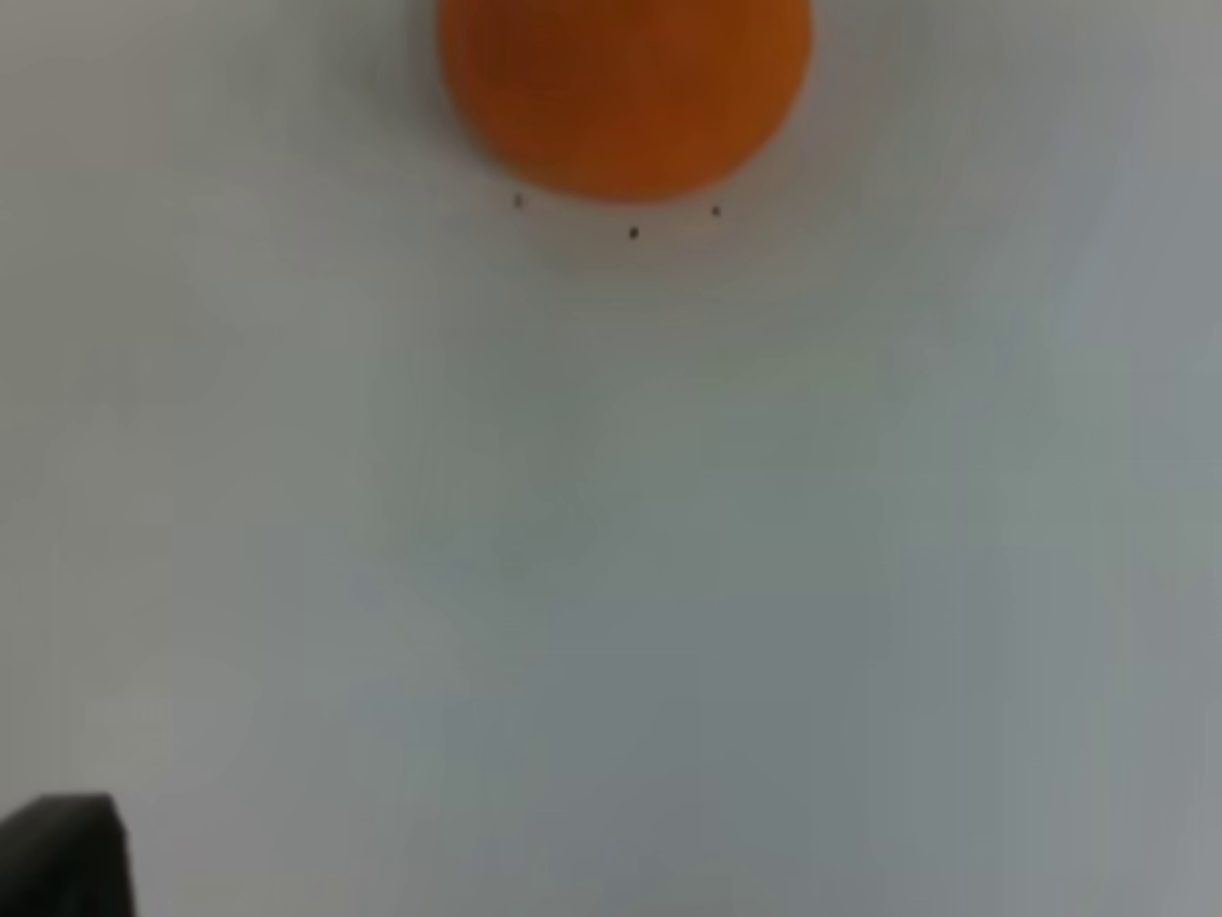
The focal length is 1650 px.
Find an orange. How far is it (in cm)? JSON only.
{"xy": [623, 12], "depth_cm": 34.7}
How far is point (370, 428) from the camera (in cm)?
38.9
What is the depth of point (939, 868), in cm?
35.3
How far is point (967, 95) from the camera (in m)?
0.42
